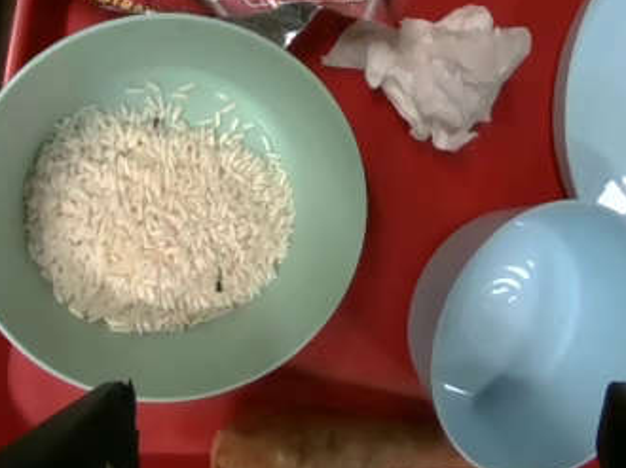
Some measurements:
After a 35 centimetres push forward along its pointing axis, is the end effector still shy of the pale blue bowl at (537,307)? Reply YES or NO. NO
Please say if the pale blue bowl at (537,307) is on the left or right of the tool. right
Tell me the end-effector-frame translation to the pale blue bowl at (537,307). right: 8.0 centimetres, then down: 10.8 centimetres, then forward: 17.4 centimetres
